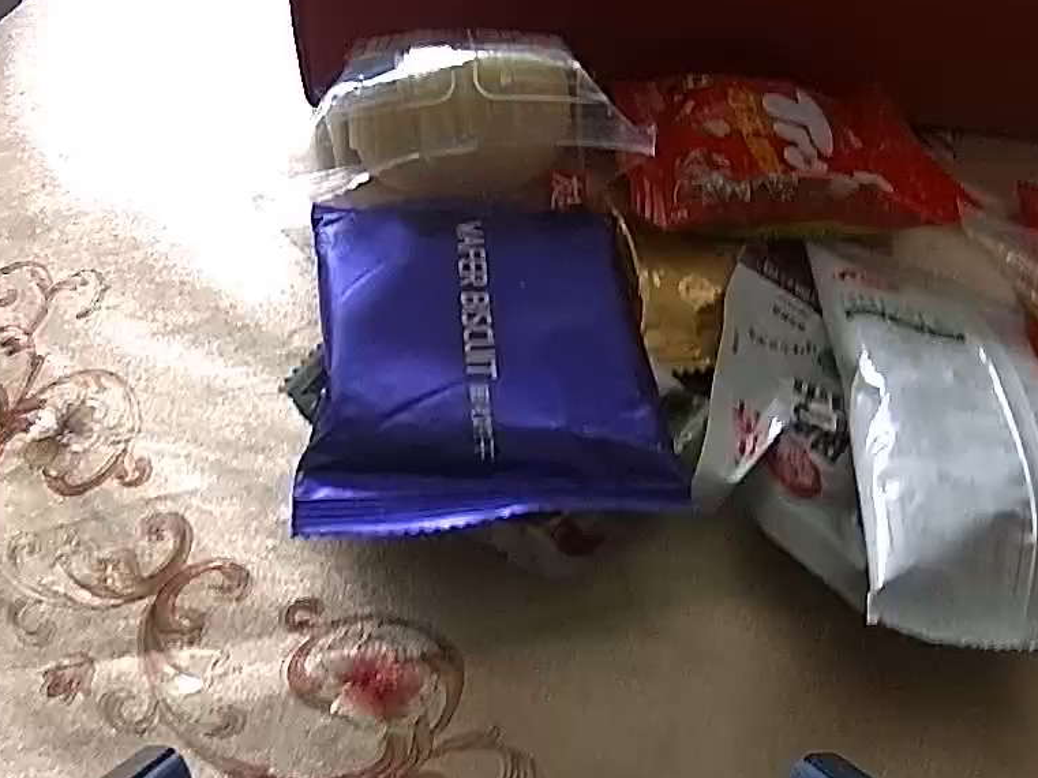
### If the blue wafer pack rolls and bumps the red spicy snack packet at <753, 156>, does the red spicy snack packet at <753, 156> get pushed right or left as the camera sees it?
Right

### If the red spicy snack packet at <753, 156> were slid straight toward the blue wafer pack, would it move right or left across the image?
Left

